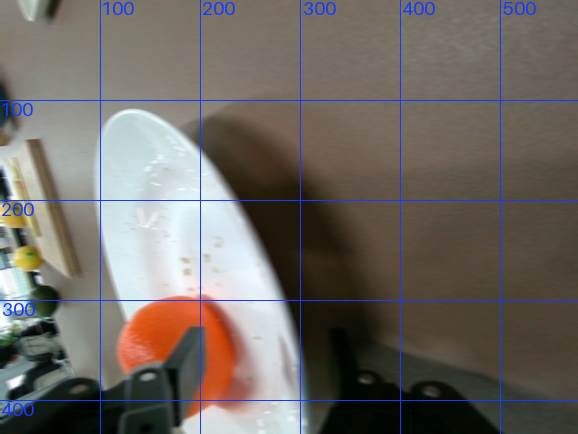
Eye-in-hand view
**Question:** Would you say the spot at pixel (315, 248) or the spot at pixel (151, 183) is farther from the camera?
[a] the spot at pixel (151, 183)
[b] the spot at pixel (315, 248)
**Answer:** [a] the spot at pixel (151, 183)

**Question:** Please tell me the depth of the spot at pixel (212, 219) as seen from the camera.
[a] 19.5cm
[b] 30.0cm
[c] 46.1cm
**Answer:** [a] 19.5cm

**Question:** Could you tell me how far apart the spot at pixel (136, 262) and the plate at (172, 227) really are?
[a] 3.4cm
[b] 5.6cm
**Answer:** [b] 5.6cm

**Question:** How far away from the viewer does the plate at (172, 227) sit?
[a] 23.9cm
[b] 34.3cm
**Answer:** [a] 23.9cm

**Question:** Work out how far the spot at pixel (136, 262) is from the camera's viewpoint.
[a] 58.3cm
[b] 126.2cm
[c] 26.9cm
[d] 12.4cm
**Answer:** [c] 26.9cm

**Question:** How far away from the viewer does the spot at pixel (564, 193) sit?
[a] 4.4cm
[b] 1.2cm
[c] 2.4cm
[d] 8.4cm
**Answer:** [d] 8.4cm

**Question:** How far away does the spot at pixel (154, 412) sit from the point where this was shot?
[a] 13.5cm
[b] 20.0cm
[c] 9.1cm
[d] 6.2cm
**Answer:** [c] 9.1cm

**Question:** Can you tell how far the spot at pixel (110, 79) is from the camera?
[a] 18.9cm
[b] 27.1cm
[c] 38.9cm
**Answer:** [b] 27.1cm

